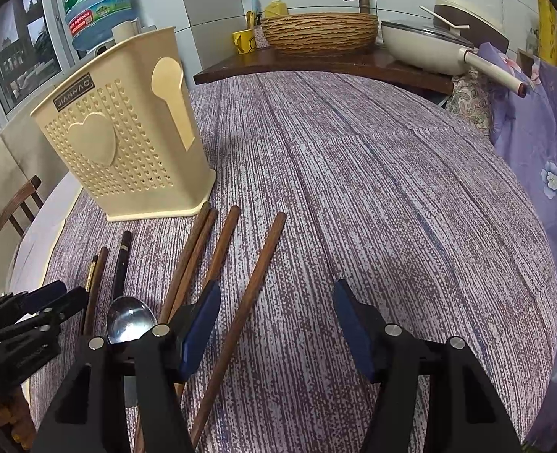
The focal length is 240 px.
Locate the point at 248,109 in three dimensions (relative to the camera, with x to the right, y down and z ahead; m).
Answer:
(-0.045, -0.178, 0.327)

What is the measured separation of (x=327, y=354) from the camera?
0.117 m

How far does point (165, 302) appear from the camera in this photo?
0.141m

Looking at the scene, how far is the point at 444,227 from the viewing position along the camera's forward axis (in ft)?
0.505

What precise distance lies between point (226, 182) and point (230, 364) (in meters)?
0.163

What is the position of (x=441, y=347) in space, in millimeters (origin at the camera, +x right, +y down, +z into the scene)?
(61, 46, 64)

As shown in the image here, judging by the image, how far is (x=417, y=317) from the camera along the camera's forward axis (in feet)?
0.392

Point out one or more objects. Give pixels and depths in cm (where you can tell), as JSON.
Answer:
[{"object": "wicker basin", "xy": [320, 33], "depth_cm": 46.0}, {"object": "steel spoon", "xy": [129, 320], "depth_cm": 12.0}, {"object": "white pan", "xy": [429, 46]}, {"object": "table", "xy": [391, 188], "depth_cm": 18.9}]

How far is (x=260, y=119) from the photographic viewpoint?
0.298 metres

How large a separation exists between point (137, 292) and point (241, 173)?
0.147 meters

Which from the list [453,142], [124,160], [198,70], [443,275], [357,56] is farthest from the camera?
[198,70]

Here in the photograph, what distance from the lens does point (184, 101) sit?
15.7cm

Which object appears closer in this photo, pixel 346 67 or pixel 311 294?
pixel 311 294

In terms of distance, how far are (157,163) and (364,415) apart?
8.44 inches

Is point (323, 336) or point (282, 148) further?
point (282, 148)

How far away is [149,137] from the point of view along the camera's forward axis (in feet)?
0.447

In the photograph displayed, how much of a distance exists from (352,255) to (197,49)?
85.2 cm

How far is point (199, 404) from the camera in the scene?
0.342ft
